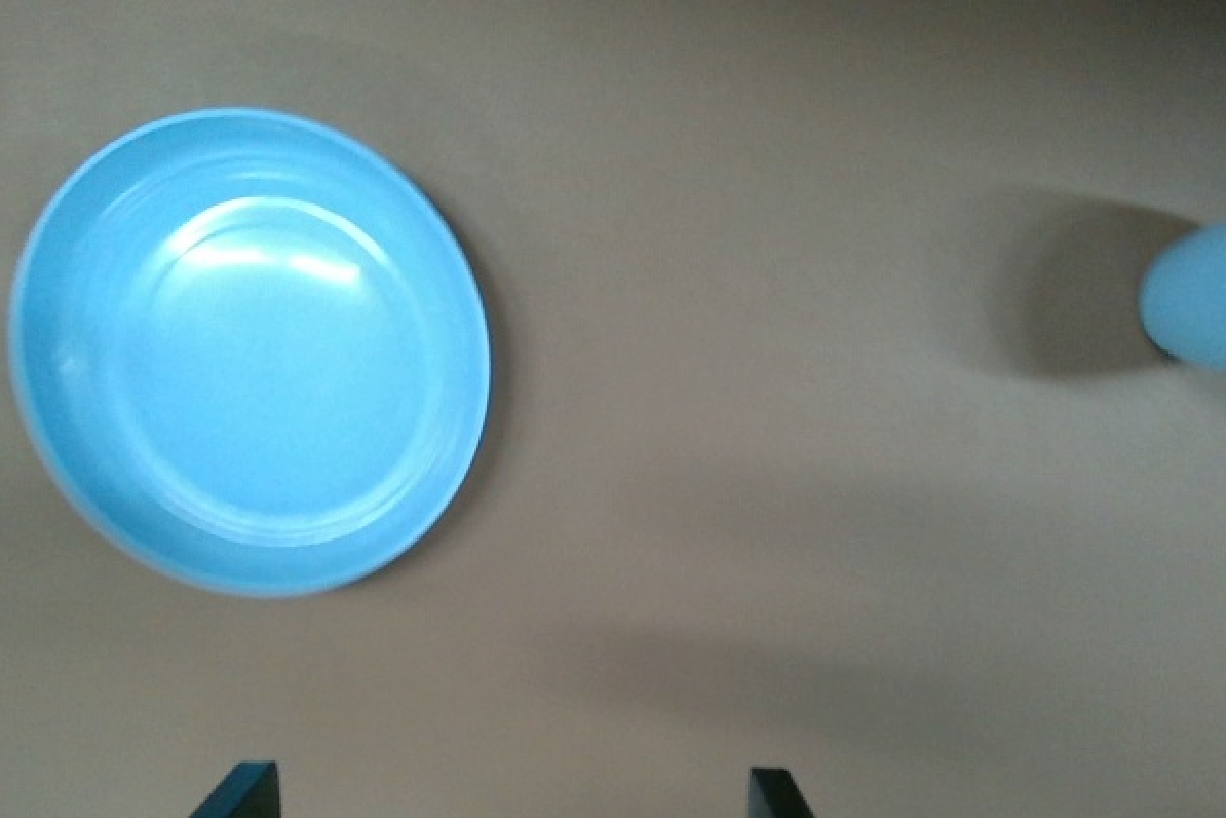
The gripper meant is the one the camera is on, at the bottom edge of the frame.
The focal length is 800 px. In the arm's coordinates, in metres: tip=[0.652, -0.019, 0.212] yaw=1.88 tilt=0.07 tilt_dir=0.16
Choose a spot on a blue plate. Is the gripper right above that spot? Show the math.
Blue plate: pixel (251, 358)
Spot straight below the gripper: (550, 545)
Offset right in the picture ≈ -0.129 m
Offset up in the picture ≈ 0.086 m
Picture right, in the arm's axes = (cos(yaw), sin(yaw)) = (cos(1.88), sin(1.88)) = (-0.304, 0.953)
Picture up, in the arm's axes = (-sin(yaw), cos(yaw)) = (-0.953, -0.304)
Move = offset right × picture right + offset up × picture up = -0.129 × (-0.304, 0.953) + 0.086 × (-0.953, -0.304) = (-0.043, -0.149) m
Target = tip + move = (0.652, -0.019) + (-0.043, -0.149) = (0.609, -0.168) m
Distance to move = √((-0.043)² + (-0.149)²) = 0.155 m
Lined up (within 0.02 m)? 0.155 ≥ 0.02, so no
